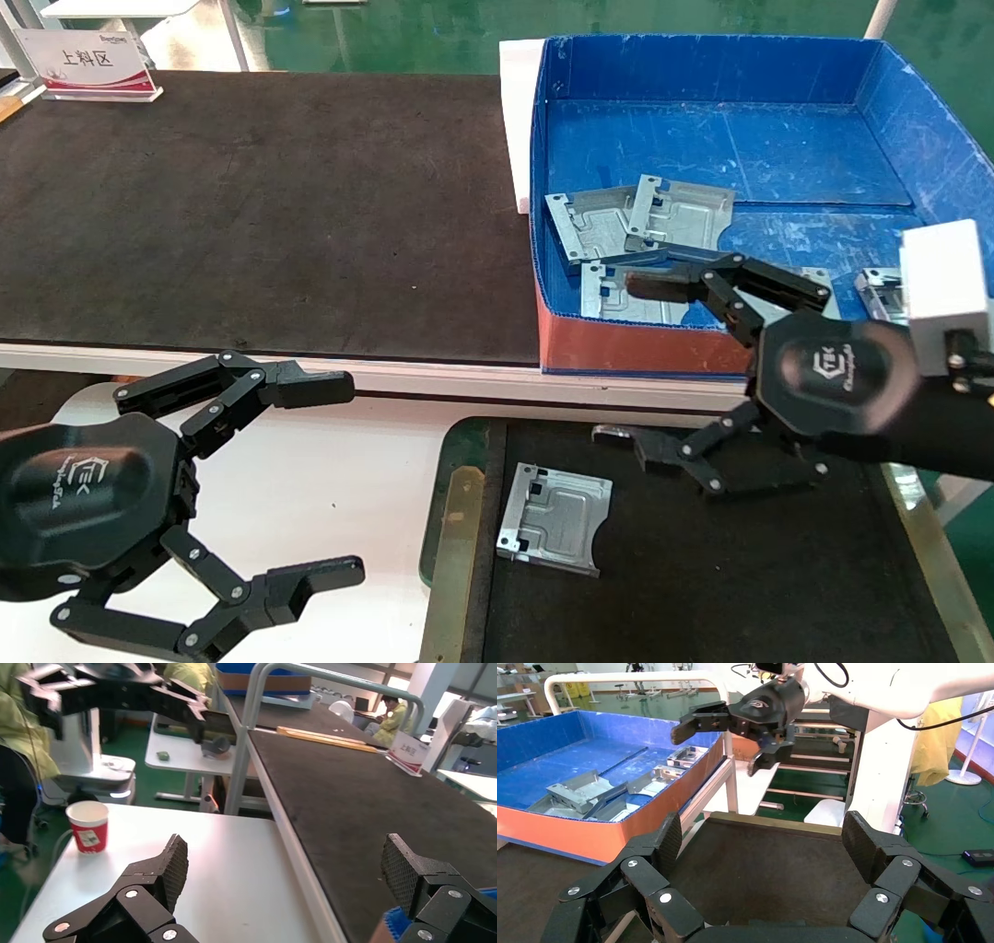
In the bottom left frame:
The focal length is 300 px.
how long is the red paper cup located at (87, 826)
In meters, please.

about 0.117 m

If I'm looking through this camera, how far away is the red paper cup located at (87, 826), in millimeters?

about 616 mm

